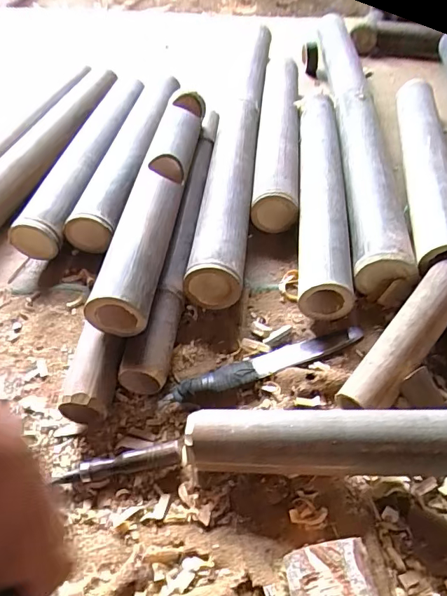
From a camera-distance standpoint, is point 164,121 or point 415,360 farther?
point 164,121

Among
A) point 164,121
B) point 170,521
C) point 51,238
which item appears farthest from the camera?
point 164,121

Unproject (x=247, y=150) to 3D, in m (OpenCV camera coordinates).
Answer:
(0.042, -0.254, 0.795)

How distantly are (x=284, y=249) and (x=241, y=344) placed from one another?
0.194 m

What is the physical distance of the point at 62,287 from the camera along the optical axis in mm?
703

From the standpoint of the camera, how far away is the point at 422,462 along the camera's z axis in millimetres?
421

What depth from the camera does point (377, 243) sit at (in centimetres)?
61.5

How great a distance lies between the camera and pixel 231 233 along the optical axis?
0.647 meters

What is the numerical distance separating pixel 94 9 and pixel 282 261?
159.2 centimetres

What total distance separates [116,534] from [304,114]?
769 mm

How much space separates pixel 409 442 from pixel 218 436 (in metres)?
0.182

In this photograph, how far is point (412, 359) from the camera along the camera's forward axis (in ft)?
1.706

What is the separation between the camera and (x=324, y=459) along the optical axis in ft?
1.448

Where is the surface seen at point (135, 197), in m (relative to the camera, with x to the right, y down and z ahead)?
(-0.126, -0.144, 0.662)

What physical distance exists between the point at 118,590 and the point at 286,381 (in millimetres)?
279

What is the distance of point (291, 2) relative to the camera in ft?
6.614

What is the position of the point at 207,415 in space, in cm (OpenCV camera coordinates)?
(-1.8, 12.7, 49.9)

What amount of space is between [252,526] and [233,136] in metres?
0.635

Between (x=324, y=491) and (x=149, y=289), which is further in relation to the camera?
(x=149, y=289)

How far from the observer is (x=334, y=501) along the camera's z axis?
0.464m

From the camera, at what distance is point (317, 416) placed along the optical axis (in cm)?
46.2

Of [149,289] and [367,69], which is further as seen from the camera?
[367,69]

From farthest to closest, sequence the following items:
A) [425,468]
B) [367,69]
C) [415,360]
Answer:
[367,69] > [415,360] > [425,468]
